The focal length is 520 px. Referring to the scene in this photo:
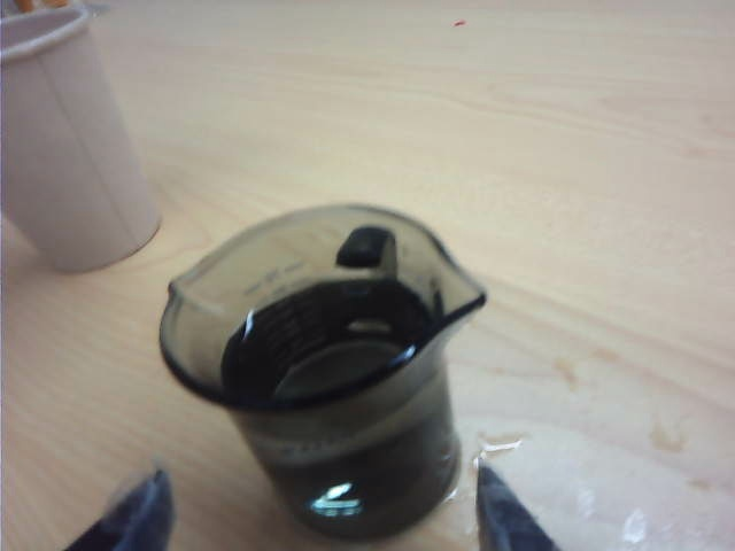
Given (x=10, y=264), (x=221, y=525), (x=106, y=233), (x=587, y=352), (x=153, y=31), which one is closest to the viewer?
(x=221, y=525)

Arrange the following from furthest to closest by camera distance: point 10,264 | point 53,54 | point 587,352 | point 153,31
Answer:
point 153,31 > point 10,264 > point 53,54 > point 587,352

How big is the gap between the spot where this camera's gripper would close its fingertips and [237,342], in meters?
0.038

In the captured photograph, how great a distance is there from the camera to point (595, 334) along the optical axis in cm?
15.9

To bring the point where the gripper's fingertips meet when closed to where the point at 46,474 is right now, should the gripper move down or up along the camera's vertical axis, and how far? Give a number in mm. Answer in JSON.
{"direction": "down", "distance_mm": 21}

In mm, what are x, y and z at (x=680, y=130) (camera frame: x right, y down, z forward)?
(140, -66, 240)

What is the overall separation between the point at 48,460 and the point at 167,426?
0.036m

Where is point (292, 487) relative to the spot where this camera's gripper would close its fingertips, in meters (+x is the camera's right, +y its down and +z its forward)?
(-0.009, 0.010, 0.021)

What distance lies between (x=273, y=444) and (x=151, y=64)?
0.466m

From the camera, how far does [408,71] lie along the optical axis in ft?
1.159

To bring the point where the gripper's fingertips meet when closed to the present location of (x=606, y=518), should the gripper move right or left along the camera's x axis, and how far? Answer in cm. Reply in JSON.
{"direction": "right", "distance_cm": 6.1}

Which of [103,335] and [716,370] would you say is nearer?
[716,370]

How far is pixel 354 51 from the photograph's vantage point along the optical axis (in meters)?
0.404

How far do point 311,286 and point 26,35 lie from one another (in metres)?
0.190

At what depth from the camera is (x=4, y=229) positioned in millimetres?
276

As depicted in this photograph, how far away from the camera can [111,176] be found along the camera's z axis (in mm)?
217

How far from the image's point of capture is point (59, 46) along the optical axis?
0.183 m

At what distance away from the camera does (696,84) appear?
0.272 metres

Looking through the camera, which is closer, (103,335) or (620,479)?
(620,479)

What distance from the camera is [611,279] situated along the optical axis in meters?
0.176

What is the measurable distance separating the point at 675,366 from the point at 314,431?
107 mm

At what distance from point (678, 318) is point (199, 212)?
0.675 ft

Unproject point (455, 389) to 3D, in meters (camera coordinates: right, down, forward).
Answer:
(0.024, 0.034, 0.152)

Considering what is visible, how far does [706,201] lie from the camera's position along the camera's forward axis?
0.199 metres

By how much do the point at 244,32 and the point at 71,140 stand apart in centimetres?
35.3

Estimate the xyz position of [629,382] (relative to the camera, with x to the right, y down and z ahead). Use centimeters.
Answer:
(7.1, 3.0, 14.5)

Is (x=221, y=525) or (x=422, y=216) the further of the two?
(x=422, y=216)
